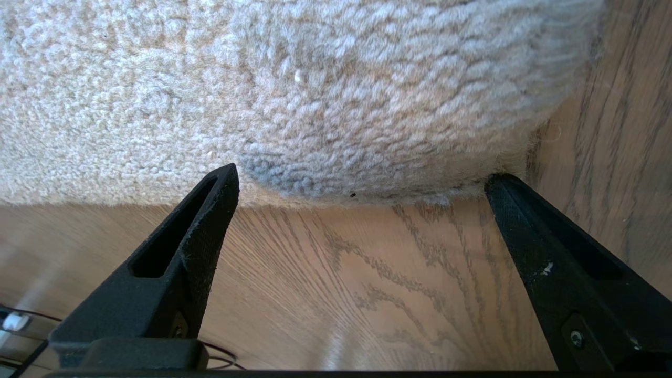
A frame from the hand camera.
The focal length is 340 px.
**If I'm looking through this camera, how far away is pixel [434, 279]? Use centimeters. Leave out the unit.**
20.8

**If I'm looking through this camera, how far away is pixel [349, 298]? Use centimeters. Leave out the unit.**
25.4

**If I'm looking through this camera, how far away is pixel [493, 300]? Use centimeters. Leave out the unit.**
21.6

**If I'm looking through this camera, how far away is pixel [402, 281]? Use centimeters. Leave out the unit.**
21.8

